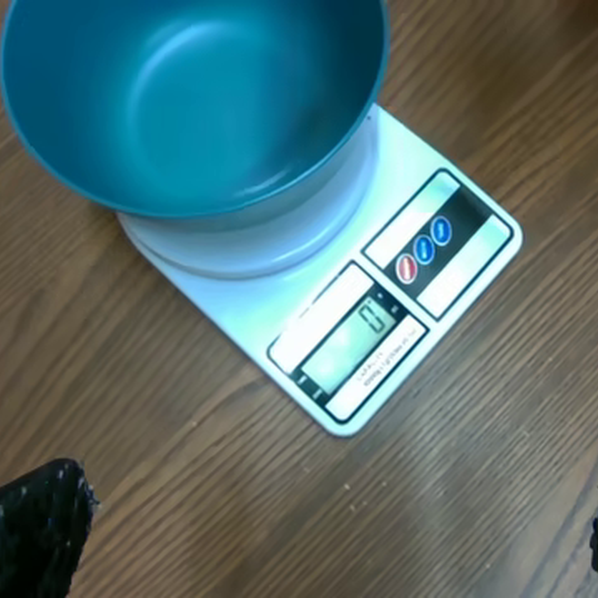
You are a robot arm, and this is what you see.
**Which way should you move, and how far in each direction, so you point directly at the blue bowl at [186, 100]? Measure in centimeters. A rough figure will do.**
Left 9 centimeters, then up 4 centimeters.

**Work out how far the gripper fingertips are from the red button. Measure in centimeters. A rough figure will do.**
About 20 centimeters.

**How far ahead along the tool axis is the white scale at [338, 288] from the TCP? Measure in centimeters. A rough figure will do.**
About 19 centimeters.

**After going 40 centimeters forward, am I still short of the blue bowl? Answer yes or no.**
No.

**pointing line of jaws within 2 centimeters of the white scale
Answer yes or no.**
No.

